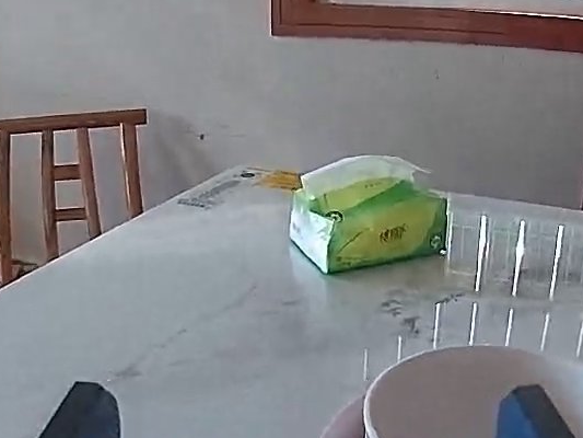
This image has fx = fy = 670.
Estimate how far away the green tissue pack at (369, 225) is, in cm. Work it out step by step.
True size ~ 11.0 cm
Edge pixels: (357, 156), (377, 264)
Apparent size = sqrt((377 - 357)**2 + (264 - 156)**2) = 110 px
Depth = focal length * true size / apparent size = 670 * 11.0 / 110 = 67.0 cm
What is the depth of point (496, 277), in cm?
61.5
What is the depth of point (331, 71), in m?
1.432
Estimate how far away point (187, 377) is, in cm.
46.7
